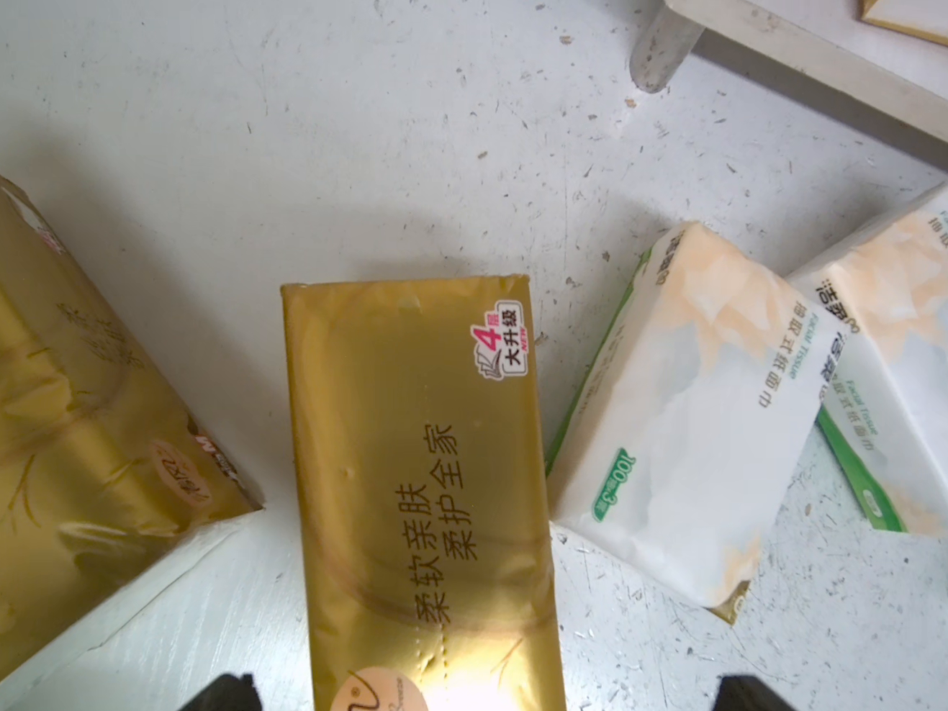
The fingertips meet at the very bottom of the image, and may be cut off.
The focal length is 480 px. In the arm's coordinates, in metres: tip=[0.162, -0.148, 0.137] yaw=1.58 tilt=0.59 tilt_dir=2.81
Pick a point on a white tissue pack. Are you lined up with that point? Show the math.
White tissue pack: pixel (679, 441)
Where the gripper would land: (448, 615)
Offset right in the picture ≈ 0.092 m
Offset up in the picture ≈ 0.052 m
Picture right, in the arm's axes = (cos(yaw), sin(yaw)) = (cos(1.58), sin(1.58)) = (-0.009, 1.000)
Picture up, in the arm's axes = (-sin(yaw), cos(yaw)) = (-1.000, -0.009)
Move = offset right · picture right + offset up · picture up = 0.092 · (-0.009, 1.000) + 0.052 · (-1.000, -0.009) = (-0.053, 0.092) m
New position = tip + move = (0.162, -0.148) + (-0.053, 0.092) = (0.109, -0.056) m
Distance to move = √((-0.053)² + 0.092²) = 0.106 m
Lined up (within 0.02 m)? 0.106 ≥ 0.02, so no
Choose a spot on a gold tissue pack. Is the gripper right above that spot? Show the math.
Gold tissue pack: pixel (440, 702)
Where the gripper would land: (448, 615)
Offset right in the picture ≈ -0.003 m
Offset up in the picture ≈ -0.025 m
Picture right, in the arm's axes = (cos(yaw), sin(yaw)) = (cos(1.58), sin(1.58)) = (-0.009, 1.000)
Picture up, in the arm's axes = (-sin(yaw), cos(yaw)) = (-1.000, -0.009)
Move = offset right · picture right + offset up · picture up = -0.003 · (-0.009, 1.000) + (-0.025) · (-1.000, -0.009) = (0.025, -0.003) m
New position = tip + move = (0.162, -0.148) + (0.025, -0.003) = (0.187, -0.151) m
Distance to move = √(0.025² + (-0.003)²) = 0.025 m
Lined up (within 0.02 m)? 0.025 ≥ 0.02, so no
